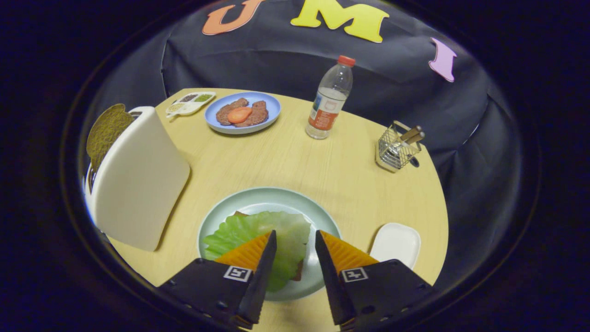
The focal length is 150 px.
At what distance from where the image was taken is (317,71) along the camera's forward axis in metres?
0.449

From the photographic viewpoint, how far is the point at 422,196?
29.9 centimetres

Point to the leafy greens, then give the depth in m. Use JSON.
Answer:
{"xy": [244, 228], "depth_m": 0.177}

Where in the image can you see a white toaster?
(138, 184)

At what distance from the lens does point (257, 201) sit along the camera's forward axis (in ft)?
0.724

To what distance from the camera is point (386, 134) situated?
0.333 meters

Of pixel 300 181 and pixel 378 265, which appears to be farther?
pixel 300 181

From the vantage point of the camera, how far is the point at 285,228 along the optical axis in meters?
0.192

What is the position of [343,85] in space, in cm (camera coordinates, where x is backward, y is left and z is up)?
(-22.5, -8.2, 17.6)

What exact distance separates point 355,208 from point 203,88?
73.0 cm

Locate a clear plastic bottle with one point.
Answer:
(331, 98)

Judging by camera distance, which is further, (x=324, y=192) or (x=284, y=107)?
(x=284, y=107)

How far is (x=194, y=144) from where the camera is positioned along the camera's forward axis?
0.910 ft

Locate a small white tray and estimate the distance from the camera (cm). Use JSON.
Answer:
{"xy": [396, 242], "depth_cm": 20.8}

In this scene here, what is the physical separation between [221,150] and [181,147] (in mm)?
114

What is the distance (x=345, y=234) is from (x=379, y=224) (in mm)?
78

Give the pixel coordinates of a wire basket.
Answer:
(396, 150)

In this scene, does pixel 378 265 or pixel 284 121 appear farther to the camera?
pixel 284 121

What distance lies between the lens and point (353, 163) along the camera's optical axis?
1.078 feet

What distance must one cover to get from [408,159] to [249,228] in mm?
365

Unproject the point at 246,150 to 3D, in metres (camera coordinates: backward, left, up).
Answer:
(-0.294, 0.110, 0.044)

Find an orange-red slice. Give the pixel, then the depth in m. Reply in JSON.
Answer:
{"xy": [240, 114], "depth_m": 0.320}

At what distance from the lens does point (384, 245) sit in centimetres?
20.4
